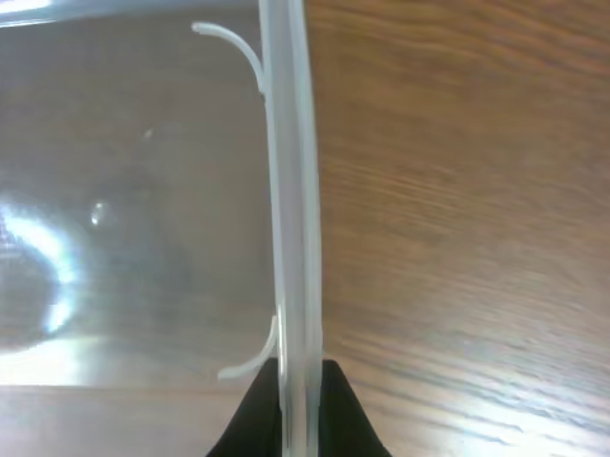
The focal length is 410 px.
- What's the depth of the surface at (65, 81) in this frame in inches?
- Around 7.1 inches
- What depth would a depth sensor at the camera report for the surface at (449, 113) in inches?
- Around 6.9 inches
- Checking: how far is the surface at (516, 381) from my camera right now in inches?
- Around 7.6 inches
